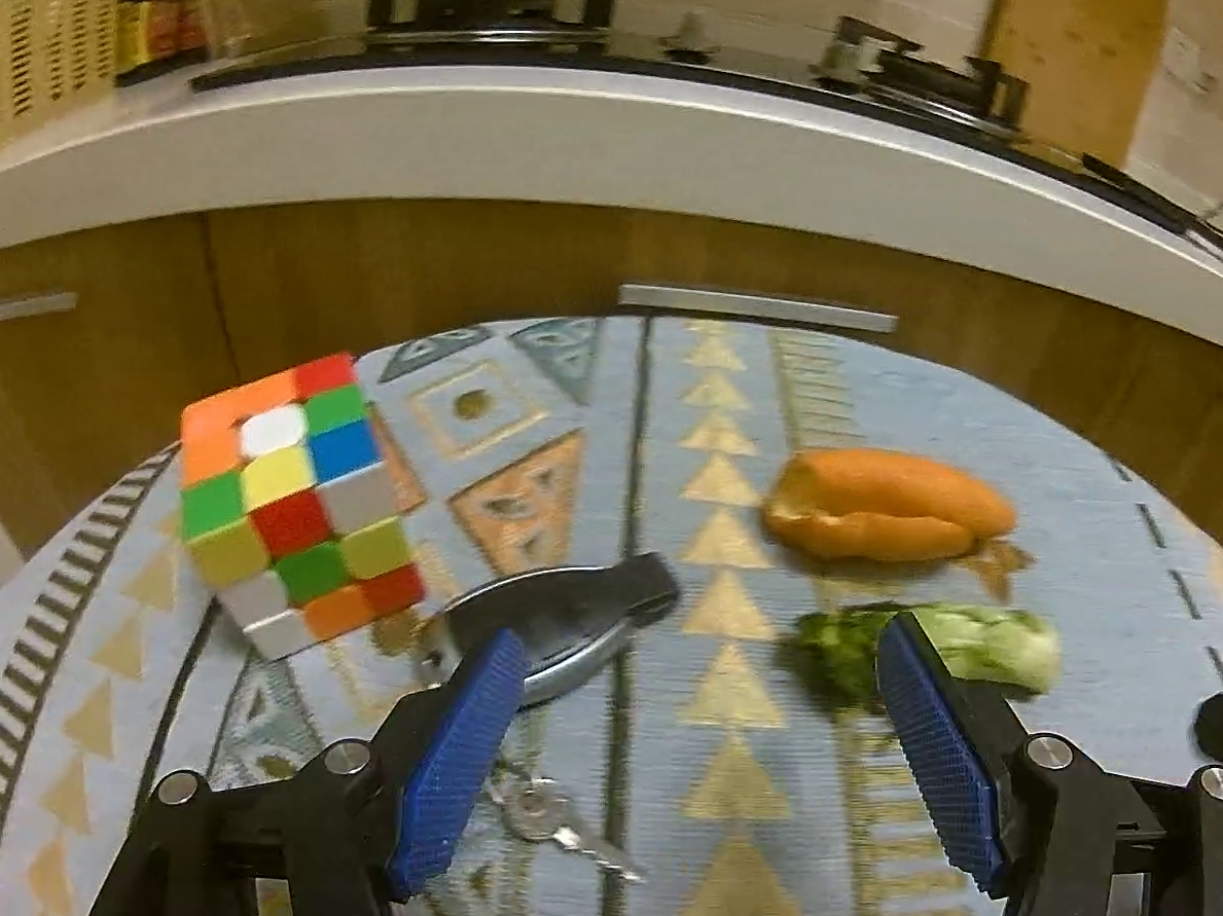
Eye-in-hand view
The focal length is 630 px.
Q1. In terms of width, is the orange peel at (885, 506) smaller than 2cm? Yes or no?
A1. no

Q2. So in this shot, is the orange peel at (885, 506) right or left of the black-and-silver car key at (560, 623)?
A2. right

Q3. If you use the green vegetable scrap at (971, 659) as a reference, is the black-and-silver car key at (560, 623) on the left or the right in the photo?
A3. left

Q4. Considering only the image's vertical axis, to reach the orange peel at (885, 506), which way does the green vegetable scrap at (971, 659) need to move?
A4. up

